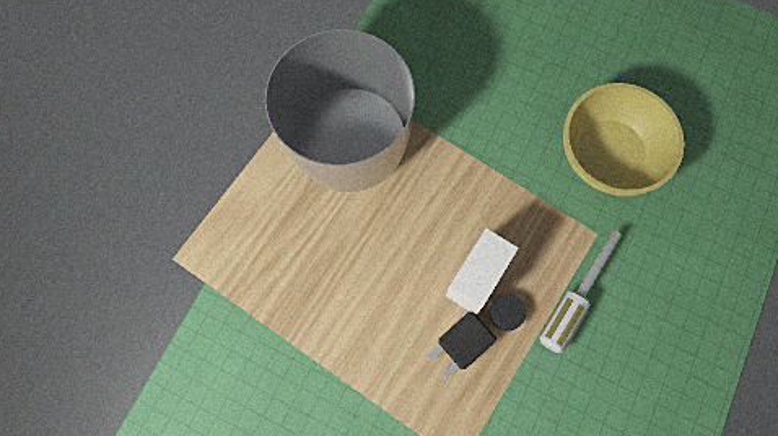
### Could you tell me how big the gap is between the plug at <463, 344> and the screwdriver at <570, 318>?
about 4.3 cm

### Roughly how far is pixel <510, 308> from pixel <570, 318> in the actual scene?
about 5.8 cm

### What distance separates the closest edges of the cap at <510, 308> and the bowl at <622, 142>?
about 13.3 cm

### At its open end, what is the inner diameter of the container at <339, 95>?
about 13.5 cm

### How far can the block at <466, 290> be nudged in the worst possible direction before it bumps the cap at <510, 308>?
about 0.8 cm

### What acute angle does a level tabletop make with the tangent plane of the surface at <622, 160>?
about 0°

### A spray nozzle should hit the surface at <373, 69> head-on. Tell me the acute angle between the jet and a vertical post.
about 85°

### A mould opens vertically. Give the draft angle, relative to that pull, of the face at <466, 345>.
about 90°

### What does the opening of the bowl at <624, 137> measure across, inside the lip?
about 11.1 cm

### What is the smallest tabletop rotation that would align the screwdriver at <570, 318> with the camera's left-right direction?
about 55°

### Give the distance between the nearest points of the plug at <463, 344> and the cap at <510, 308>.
about 0.8 cm

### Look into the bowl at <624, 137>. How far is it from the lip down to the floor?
about 4.0 cm

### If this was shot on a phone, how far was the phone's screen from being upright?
about 75°

